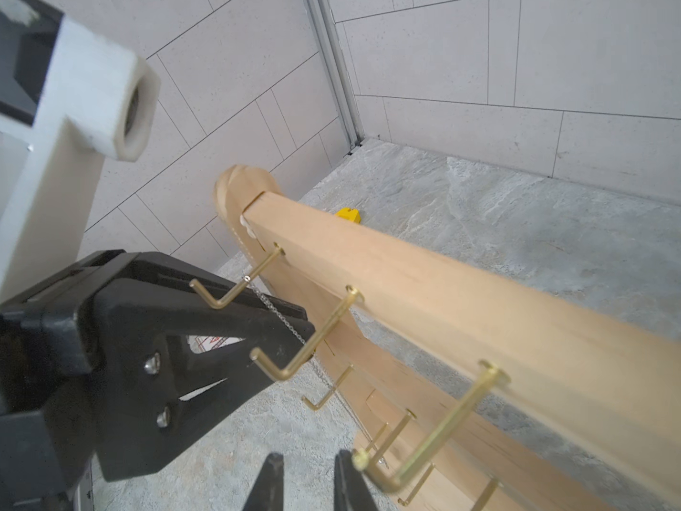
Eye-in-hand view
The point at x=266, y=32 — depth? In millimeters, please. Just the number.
588
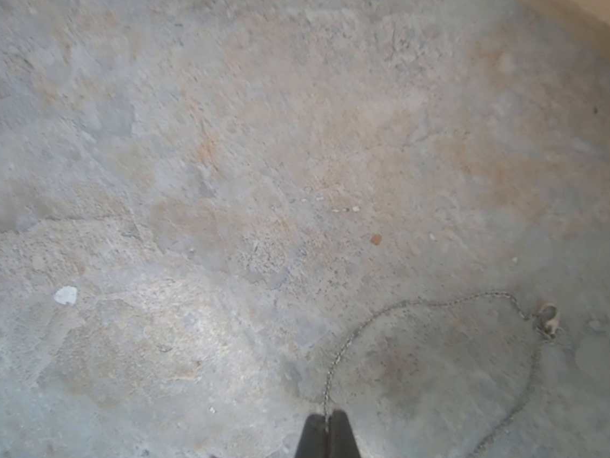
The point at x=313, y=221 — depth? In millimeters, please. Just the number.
132
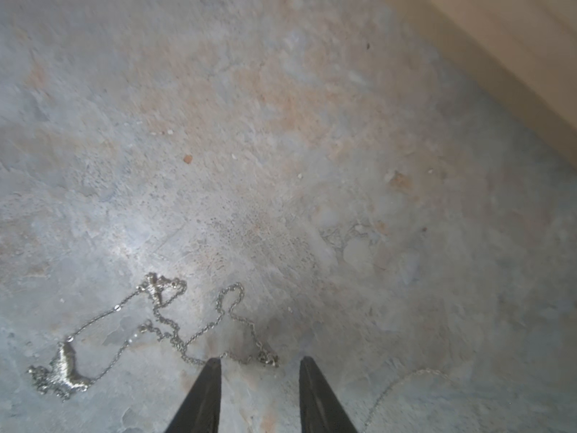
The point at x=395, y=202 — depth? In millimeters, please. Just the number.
111
